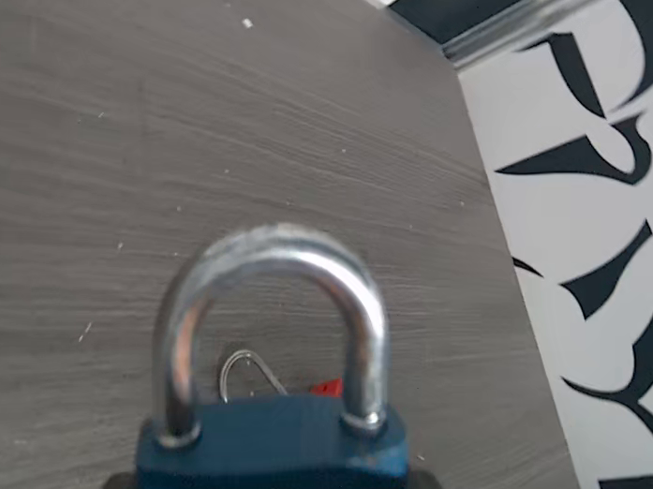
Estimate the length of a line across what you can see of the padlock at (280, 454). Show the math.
Real size ~ 3.7 cm
Edge pixels: (136, 454), (408, 454)
Size in pixels = 408 - 136 = 272 px
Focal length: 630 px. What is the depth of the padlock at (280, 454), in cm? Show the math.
Depth = focal length * real size / size in pixels = 630 * 3.7 / 272 = 8.6 cm
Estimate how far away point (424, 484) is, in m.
0.088
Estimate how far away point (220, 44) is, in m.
0.415
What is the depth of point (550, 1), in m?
0.748
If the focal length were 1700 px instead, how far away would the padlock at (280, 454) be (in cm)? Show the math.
Depth = focal length * real size / size in pixels = 1700 * 3.7 / 272 = 23.1 cm
